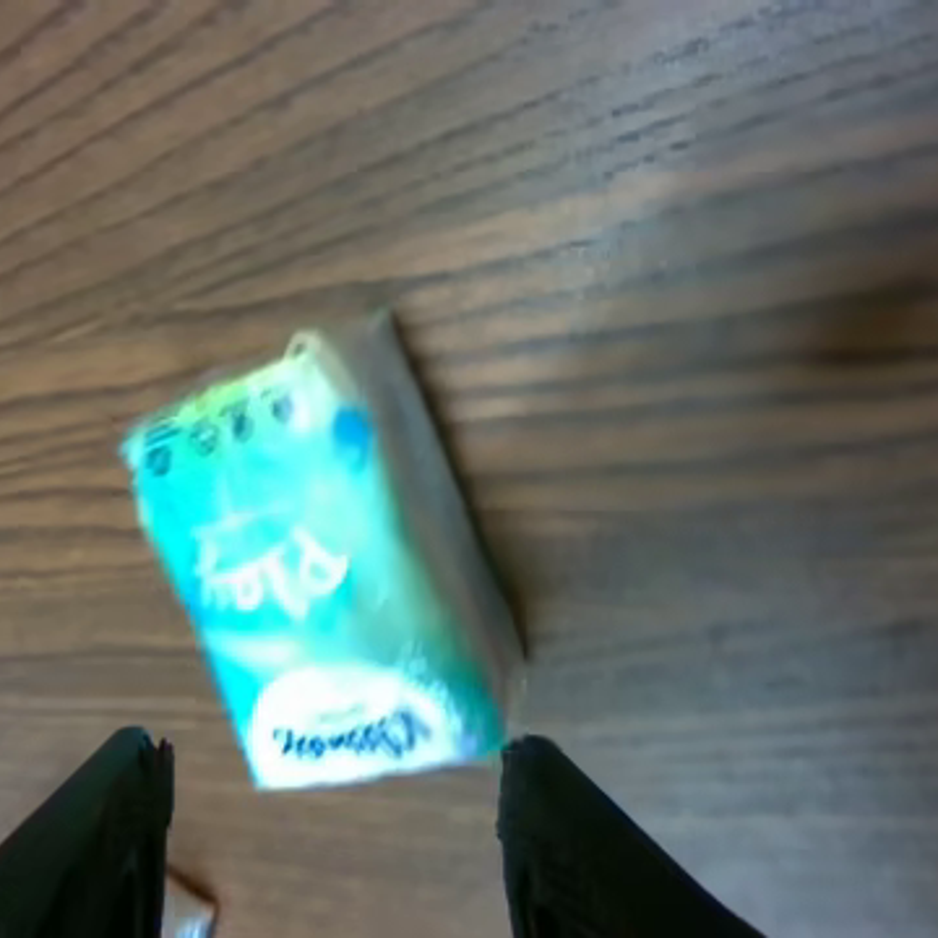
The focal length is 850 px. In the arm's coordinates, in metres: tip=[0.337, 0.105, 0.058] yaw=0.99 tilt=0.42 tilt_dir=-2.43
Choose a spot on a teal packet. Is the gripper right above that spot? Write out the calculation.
Teal packet: pixel (300, 511)
Where the gripper would land: (455, 621)
Gap right in the picture ~ -0.023 m
Gap up in the picture ~ 0.017 m
Picture right, in the arm's axes = (cos(yaw), sin(yaw)) = (cos(0.99), sin(0.99)) = (0.549, 0.836)
Picture up, in the arm's axes = (-sin(yaw), cos(yaw)) = (-0.836, 0.549)
Move = gap right * picture right + gap up * picture up = -0.023 * (0.549, 0.836) + 0.017 * (-0.836, 0.549) = (-0.027, -0.010) m
New position = tip + move = (0.337, 0.105) + (-0.027, -0.010) = (0.310, 0.095) m
Length of the move = sqrt((-0.027)**2 + (-0.010)**2) = 0.029 m
Lined up (within 0.02 m)? 0.029 >= 0.02, so no
